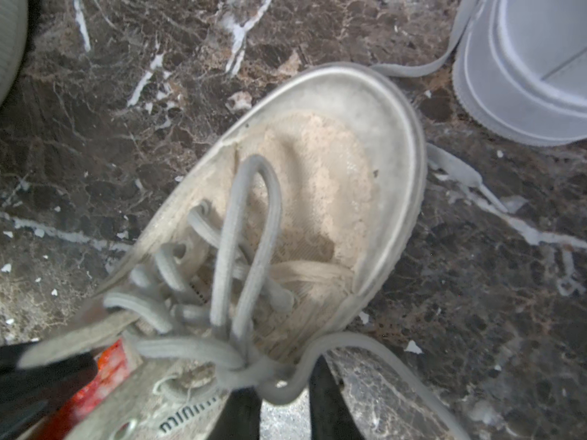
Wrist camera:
Between the insole @ (96, 384) and point (346, 74), the distance is 5.5 in.
Point (175, 424) lies at a distance from point (217, 72) of about 6.8 in.
The estimated depth of point (455, 163) from the camera is 5.1 in.
Measured from the camera, point (492, 62) is 4.3 in away.
The distance between the lens and the insole @ (96, 384) is 3.3 in.
Between point (175, 424) and point (217, 72), the more distant from the lens is point (217, 72).
The image puts point (346, 74) at a depth of 3.7 in.
